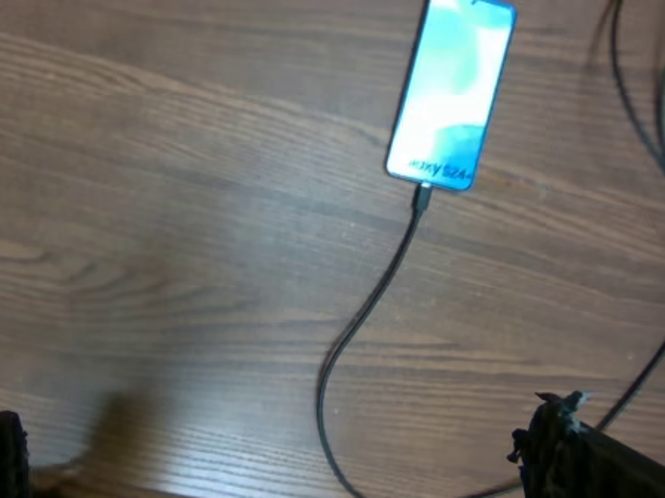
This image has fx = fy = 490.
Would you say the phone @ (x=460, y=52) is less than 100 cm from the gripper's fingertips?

Yes.

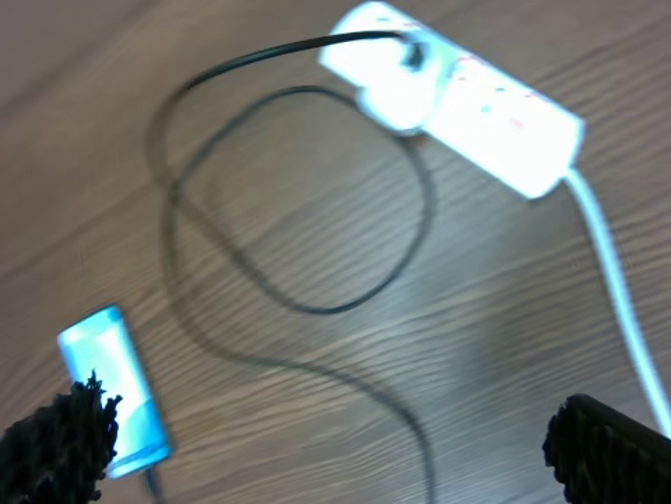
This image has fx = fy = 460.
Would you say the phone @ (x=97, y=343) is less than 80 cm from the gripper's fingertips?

Yes.

